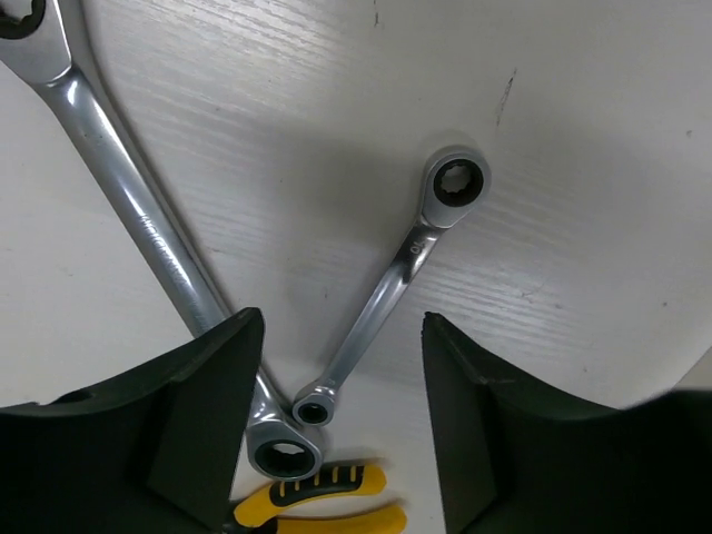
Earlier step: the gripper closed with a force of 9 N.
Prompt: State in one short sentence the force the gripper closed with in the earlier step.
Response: The gripper closed with a force of 9 N.

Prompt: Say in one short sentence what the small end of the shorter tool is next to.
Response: It is next to the lower end of the larger wrench.

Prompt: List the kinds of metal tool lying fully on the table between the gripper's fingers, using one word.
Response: Wrench

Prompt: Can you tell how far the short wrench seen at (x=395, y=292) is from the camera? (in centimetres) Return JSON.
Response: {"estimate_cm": 16.6}

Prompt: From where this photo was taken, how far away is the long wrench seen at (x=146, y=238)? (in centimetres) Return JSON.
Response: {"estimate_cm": 15.6}

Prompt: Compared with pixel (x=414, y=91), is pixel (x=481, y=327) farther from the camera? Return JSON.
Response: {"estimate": true}

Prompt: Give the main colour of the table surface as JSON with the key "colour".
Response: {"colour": "white"}

